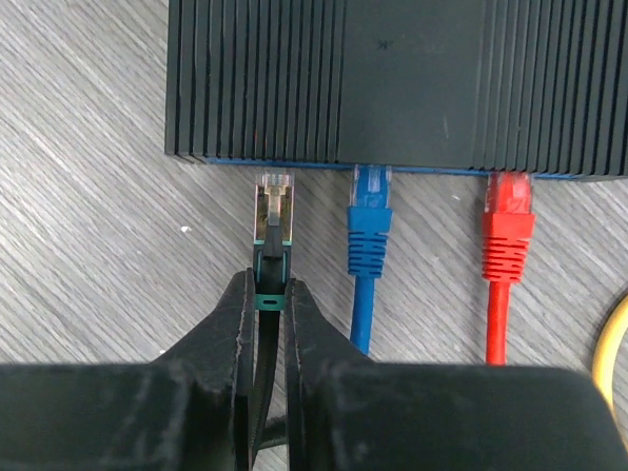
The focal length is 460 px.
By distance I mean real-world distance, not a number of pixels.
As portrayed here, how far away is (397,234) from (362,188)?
0.094ft

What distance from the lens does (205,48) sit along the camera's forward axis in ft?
0.419

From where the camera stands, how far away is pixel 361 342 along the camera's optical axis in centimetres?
14.7

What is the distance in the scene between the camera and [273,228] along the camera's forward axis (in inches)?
5.18

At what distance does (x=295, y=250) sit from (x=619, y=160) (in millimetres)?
100

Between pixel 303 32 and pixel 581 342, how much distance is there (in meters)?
0.142

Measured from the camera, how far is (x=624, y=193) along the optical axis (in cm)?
16.3

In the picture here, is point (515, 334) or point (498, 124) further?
point (515, 334)

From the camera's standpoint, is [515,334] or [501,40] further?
[515,334]

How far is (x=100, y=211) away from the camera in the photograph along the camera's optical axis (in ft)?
0.512

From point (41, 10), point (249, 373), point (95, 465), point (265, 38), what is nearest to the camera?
point (95, 465)

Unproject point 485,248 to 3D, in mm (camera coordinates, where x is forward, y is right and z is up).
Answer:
(151, 55, -4)

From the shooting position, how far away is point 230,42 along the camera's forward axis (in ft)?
0.419

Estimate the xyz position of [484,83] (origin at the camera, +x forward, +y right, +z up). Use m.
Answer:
(0.132, 0.048, 0.043)

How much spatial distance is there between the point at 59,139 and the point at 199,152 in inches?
2.44

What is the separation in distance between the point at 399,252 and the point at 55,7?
5.75 inches

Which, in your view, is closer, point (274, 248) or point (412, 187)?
point (274, 248)

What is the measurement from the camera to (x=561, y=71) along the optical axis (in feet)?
0.435

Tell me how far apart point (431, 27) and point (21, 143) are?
140mm

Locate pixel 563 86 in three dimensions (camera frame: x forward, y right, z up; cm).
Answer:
(13.3, 7.0, 4.2)

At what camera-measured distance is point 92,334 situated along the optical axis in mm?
160

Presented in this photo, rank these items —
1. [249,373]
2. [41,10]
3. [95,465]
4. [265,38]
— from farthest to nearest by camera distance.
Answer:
1. [41,10]
2. [265,38]
3. [249,373]
4. [95,465]

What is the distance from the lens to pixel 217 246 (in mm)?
159
